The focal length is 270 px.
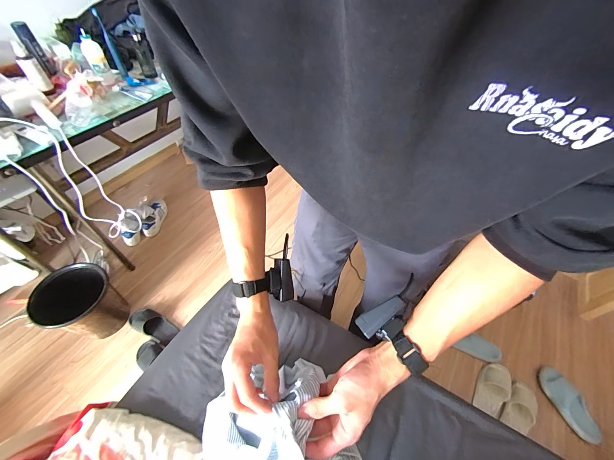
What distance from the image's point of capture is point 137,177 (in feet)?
5.850

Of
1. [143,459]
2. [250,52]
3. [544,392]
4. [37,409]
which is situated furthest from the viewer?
[544,392]

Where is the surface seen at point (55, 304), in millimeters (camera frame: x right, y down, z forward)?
(-1049, 310, 1110)

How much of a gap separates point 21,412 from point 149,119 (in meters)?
1.373

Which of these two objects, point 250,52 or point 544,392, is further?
point 544,392

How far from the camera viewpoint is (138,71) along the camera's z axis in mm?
1218

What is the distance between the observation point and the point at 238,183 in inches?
15.45

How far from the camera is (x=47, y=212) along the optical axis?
144.4 centimetres

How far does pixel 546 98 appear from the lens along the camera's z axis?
176 mm

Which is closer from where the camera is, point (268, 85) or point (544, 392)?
point (268, 85)

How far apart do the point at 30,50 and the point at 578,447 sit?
2.575 m

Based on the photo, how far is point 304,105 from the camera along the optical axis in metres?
0.267

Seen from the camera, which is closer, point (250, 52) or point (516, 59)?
point (516, 59)

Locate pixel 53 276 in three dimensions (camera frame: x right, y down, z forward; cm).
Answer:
(-102.5, 18.9, 107.7)

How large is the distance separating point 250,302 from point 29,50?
4.547 ft

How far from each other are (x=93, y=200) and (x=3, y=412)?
1.077 m

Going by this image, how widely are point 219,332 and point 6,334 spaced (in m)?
1.171

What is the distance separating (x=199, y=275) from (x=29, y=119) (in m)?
0.883

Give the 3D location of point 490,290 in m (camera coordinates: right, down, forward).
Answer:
(0.215, 0.070, 0.311)

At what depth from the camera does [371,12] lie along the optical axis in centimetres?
13.8

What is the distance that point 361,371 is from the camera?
0.339 m

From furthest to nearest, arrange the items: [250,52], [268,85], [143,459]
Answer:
[143,459] > [268,85] > [250,52]

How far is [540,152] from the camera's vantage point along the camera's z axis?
196 millimetres
